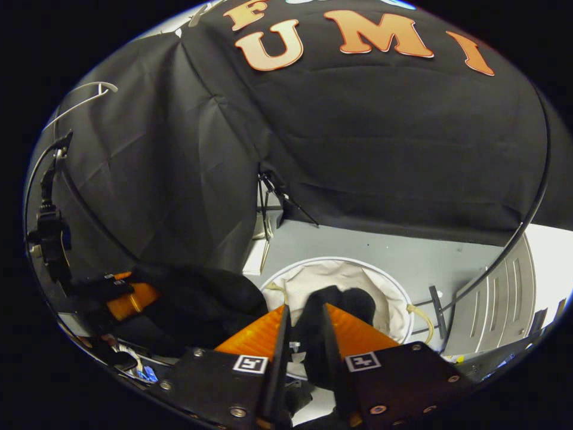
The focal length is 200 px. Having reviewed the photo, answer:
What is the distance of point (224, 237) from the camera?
1071 millimetres

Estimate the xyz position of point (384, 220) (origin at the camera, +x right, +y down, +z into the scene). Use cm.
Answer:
(48.5, 2.7, 85.6)

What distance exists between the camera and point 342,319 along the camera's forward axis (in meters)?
0.11

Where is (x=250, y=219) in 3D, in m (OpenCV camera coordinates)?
(-0.203, 0.028, 1.075)

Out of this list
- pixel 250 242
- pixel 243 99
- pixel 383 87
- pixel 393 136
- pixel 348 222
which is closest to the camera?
pixel 383 87

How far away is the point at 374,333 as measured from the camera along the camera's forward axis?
8.8cm

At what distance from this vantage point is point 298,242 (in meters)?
1.09

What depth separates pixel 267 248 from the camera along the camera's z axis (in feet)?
3.78

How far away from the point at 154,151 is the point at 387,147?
3.188 ft

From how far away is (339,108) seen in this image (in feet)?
1.98

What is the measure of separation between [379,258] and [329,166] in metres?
0.57

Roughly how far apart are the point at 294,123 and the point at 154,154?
63.9 cm

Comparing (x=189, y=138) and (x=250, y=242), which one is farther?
(x=250, y=242)

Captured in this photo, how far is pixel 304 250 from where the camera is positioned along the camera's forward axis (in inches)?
41.64

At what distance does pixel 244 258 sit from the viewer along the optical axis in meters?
1.18

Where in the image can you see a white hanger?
[80,98]

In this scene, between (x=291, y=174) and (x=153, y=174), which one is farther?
(x=291, y=174)

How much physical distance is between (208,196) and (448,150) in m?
1.14
